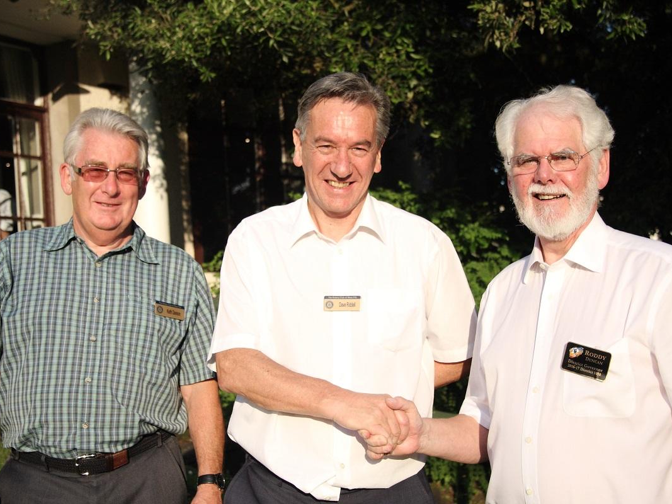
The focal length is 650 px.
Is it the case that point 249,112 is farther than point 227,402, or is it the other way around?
point 249,112

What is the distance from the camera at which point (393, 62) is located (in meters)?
6.04

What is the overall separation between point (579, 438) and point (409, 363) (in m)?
0.65

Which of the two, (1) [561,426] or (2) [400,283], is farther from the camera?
(2) [400,283]

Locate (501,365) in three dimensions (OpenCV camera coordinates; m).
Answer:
(0.58, 0.40, 2.29)

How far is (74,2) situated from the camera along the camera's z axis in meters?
6.79

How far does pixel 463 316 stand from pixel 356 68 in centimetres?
385

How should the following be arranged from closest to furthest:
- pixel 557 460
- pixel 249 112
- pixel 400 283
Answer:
pixel 557 460
pixel 400 283
pixel 249 112

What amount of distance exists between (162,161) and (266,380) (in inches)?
272

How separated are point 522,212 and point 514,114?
37 cm

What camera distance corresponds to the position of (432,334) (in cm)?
256

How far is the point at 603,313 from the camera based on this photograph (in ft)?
6.73

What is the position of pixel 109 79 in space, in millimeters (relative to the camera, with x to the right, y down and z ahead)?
(-2988, -2271, 8604)

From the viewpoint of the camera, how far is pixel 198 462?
2801 mm

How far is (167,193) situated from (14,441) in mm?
6586

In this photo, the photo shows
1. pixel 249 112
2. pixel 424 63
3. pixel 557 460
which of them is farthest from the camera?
pixel 249 112

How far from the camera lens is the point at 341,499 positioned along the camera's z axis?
2.29 metres

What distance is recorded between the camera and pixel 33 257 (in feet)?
8.98

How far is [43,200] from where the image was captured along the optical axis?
8943mm

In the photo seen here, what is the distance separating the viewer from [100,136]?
276 centimetres

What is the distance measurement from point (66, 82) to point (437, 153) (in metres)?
5.05

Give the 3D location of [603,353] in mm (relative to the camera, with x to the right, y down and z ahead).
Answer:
(810, 309, 1976)
